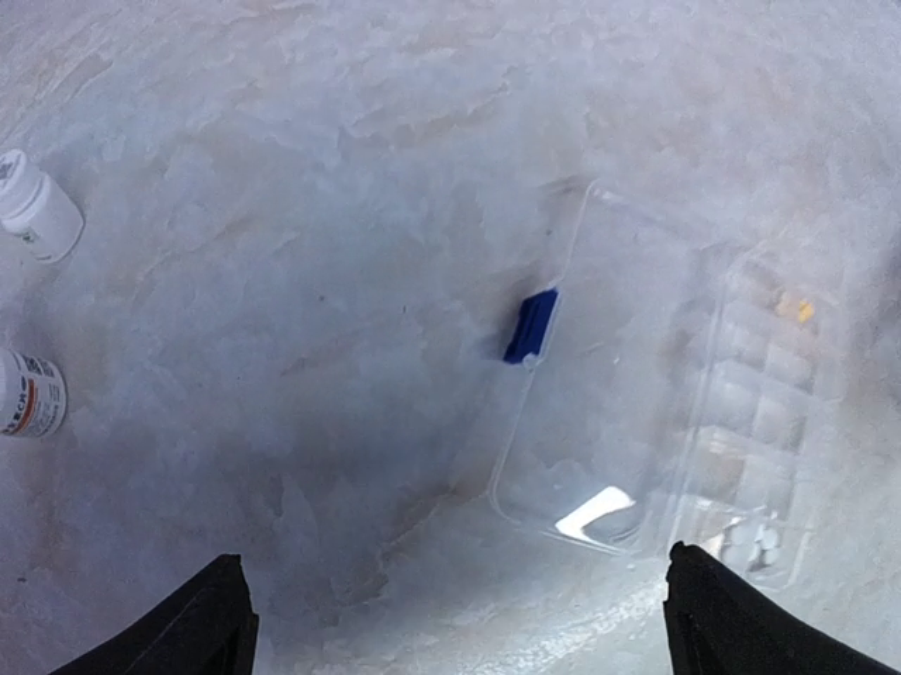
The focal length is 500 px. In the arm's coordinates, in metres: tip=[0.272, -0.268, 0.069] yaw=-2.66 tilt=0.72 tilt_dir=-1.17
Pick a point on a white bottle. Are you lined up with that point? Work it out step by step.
White bottle: at (33, 386)
Where the gripper would land if it went straight down: (445, 539)
Offset right in the picture ≈ -0.153 m
Offset up in the picture ≈ 0.047 m
Picture right, in the arm's axes = (cos(yaw), sin(yaw)) = (cos(-2.66), sin(-2.66)) = (-0.886, -0.463)
Picture up, in the arm's axes = (-sin(yaw), cos(yaw)) = (0.463, -0.886)
Move = offset right × picture right + offset up × picture up = -0.153 × (-0.886, -0.463) + 0.047 × (0.463, -0.886) = (0.157, 0.029) m
Target = tip + move = (0.272, -0.268) + (0.157, 0.029) = (0.429, -0.239) m
Distance to move = √(0.157² + 0.029²) = 0.160 m
Lined up (within 0.02 m)? 0.160 ≥ 0.02, so no
